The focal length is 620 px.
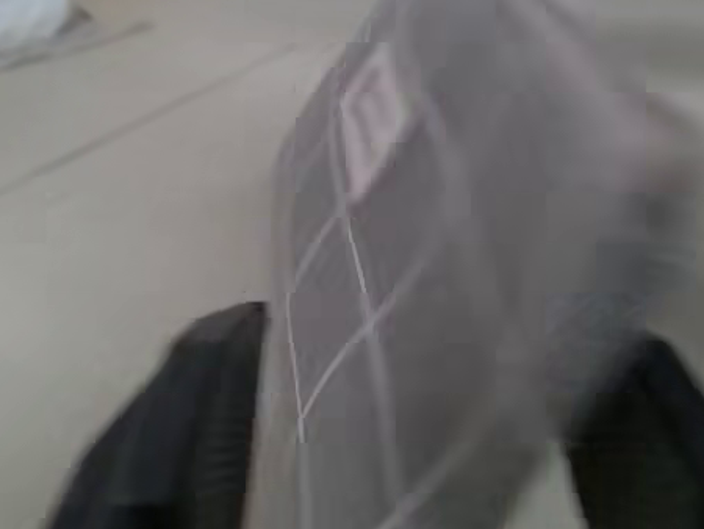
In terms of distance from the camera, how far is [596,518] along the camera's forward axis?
7.6 cm

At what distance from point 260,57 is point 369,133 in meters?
0.257

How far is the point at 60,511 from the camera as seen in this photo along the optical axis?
6.3 cm

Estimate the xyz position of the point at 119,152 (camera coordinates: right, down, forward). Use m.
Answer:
(-0.110, -0.053, 0.289)

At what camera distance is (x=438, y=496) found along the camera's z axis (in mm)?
81

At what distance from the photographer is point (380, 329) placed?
114 mm

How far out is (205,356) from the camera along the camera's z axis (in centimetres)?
7.7

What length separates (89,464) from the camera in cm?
6.5

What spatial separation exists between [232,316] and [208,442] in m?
0.023

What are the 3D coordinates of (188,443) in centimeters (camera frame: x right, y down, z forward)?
(-1.7, 1.9, 6.5)

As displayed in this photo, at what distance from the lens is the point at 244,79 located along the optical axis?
0.357 m

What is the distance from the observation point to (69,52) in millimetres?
396

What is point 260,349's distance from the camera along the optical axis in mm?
89

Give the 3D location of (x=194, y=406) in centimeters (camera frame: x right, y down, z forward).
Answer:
(-1.8, 1.6, 6.8)

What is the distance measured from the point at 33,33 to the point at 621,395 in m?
0.414
